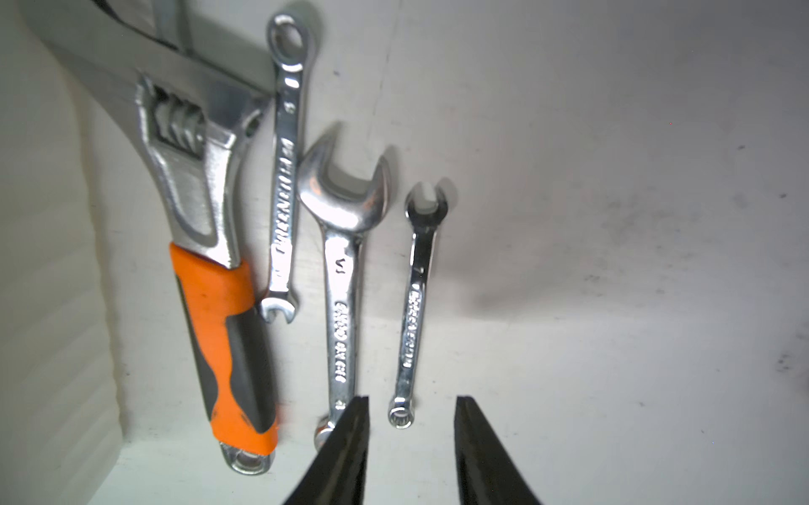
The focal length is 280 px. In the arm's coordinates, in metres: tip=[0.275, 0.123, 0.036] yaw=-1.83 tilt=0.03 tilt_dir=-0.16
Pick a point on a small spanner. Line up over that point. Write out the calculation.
Small spanner: pixel (416, 301)
Spot straight below the gripper: (405, 347)
Error right in the picture ≈ 0.005 m
Error up in the picture ≈ 0.022 m
Picture right, in the arm's axes = (cos(yaw), sin(yaw)) = (cos(-1.83), sin(-1.83)) = (-0.256, -0.967)
Picture up, in the arm's axes = (-sin(yaw), cos(yaw)) = (0.967, -0.256)
Move = error right × picture right + error up × picture up = 0.005 × (-0.256, -0.967) + 0.022 × (0.967, -0.256) = (0.020, -0.010) m
Goal = tip + move = (0.275, 0.123) + (0.020, -0.010) = (0.295, 0.113) m
Distance to move = √(0.020² + (-0.010)²) = 0.022 m
Lined up to begin with (within 0.02 m)? 0.022 ≥ 0.02, so no
